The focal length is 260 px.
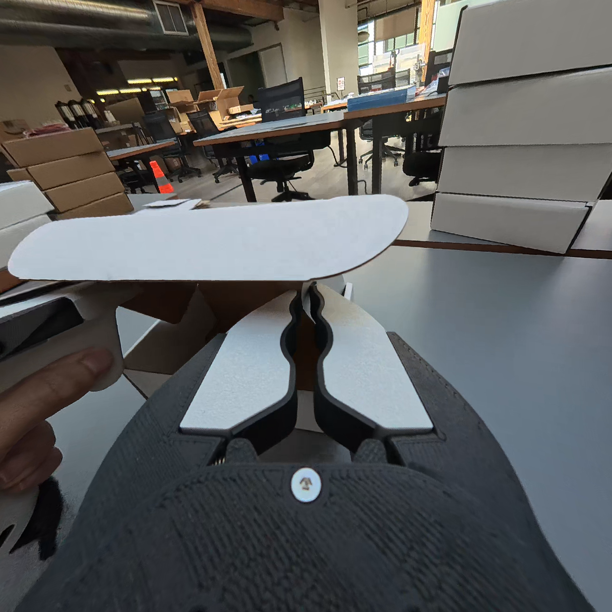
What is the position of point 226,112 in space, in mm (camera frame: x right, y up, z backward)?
(-1345, 3284, -4361)

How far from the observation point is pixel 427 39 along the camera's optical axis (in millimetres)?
4395

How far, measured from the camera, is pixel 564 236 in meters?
0.277

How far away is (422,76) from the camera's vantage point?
126.86 inches

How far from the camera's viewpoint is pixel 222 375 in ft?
0.256

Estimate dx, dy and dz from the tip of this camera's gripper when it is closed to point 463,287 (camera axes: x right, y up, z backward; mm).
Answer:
(166, 12, -126)

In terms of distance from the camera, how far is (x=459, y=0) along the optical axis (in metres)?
4.931

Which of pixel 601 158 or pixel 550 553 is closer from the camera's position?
pixel 550 553

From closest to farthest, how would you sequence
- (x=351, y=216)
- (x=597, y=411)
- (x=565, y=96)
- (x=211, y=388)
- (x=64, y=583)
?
(x=64, y=583), (x=211, y=388), (x=351, y=216), (x=597, y=411), (x=565, y=96)

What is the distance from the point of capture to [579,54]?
0.693ft

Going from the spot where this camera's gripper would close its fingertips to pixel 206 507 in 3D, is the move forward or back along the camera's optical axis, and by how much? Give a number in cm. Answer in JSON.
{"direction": "back", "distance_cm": 9.8}

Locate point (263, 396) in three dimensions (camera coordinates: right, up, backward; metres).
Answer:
(-0.012, -0.025, -0.072)

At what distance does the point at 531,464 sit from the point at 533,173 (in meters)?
0.286

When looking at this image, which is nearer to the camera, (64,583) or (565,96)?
(64,583)

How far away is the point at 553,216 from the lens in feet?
0.900

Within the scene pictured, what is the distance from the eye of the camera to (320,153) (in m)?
4.878

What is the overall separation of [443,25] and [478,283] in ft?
24.997

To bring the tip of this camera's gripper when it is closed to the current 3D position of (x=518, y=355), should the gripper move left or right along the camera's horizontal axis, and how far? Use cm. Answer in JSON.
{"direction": "right", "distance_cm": 16.4}

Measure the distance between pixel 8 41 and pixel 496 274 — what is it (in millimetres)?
7841

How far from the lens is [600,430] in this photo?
152 millimetres

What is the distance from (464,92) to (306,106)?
5.913 metres

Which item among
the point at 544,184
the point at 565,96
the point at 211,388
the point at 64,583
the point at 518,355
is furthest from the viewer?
the point at 544,184

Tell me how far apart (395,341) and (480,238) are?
0.332 metres

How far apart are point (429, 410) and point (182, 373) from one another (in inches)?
2.82

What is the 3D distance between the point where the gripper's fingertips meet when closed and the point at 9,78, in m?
7.971

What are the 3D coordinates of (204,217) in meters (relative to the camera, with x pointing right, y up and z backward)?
(-0.045, 0.039, -0.114)

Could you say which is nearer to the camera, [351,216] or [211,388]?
[211,388]
